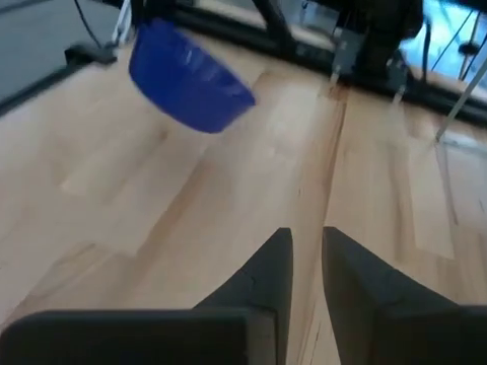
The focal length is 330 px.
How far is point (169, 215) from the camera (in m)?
0.286
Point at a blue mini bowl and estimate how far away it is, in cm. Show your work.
Pixel: (190, 85)
Edge pixels: (136, 41), (232, 120)
Size in pixels = sqrt((232 - 136)**2 + (120 - 41)**2) = 124 px
Real size ~ 9.3 cm
Distance from the camera = focal length * real size / size in pixels = 330 * 9.3 / 124 = 24.8 cm
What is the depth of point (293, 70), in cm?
53.7
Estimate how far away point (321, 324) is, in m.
0.248
